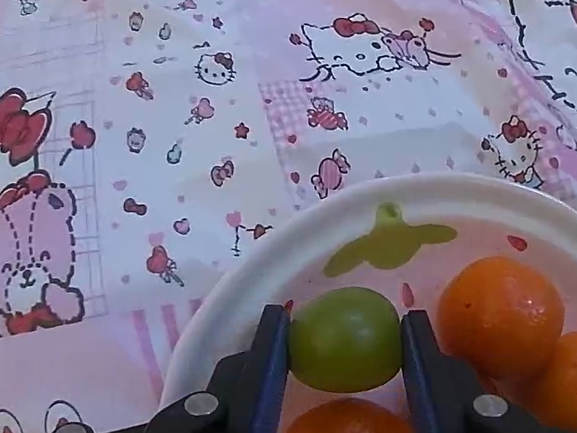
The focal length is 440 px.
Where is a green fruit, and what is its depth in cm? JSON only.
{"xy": [341, 337], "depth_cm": 10.8}
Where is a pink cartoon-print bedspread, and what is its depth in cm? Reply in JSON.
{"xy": [71, 87], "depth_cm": 16.2}
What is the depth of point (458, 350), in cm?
13.2
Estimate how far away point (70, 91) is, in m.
0.161
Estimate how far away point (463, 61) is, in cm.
19.9
